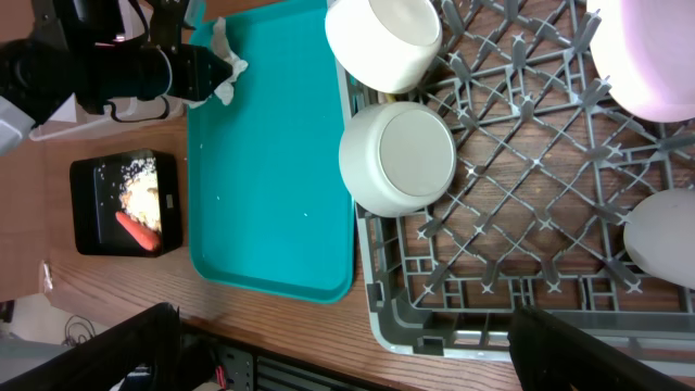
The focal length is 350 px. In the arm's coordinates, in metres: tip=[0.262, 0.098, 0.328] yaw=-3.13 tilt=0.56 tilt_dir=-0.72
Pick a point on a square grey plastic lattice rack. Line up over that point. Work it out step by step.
Square grey plastic lattice rack: pixel (513, 244)
Going straight down, the gripper lands at: (471, 210)
Gap right in the image ≈ 0.044 m
Gap up in the image ≈ -0.036 m
Image right, in the arm's axes = (cos(yaw), sin(yaw)) = (cos(-3.13), sin(-3.13)) = (-1.000, -0.012)
Image up, in the arm's axes = (-sin(yaw), cos(yaw)) = (0.012, -1.000)
Move = gap right · image right + gap up · image up = 0.044 · (-1.000, -0.012) + (-0.036) · (0.012, -1.000) = (-0.044, 0.035) m
Target = tip + move = (0.262, 0.098) + (-0.044, 0.035) = (0.218, 0.133) m
Length of the move = √((-0.044)² + 0.035²) = 0.056 m
Lined up before moving (within 0.02 m)? 0.056 ≥ 0.02, so no
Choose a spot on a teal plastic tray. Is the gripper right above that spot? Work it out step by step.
Teal plastic tray: pixel (272, 210)
Going straight down, the gripper lands at: (471, 210)
Gap right in the image ≈ -0.281 m
Gap up in the image ≈ -0.018 m
Image right, in the arm's axes = (cos(yaw), sin(yaw)) = (cos(-3.13), sin(-3.13)) = (-1.000, -0.012)
Image up, in the arm's axes = (-sin(yaw), cos(yaw)) = (0.012, -1.000)
Move = gap right · image right + gap up · image up = -0.281 · (-1.000, -0.012) + (-0.018) · (0.012, -1.000) = (0.281, 0.021) m
Target = tip + move = (0.262, 0.098) + (0.281, 0.021) = (0.543, 0.119) m
Length of the move = √(0.281² + 0.021²) = 0.282 m
Lined up (within 0.02 m)? 0.282 ≥ 0.02, so no
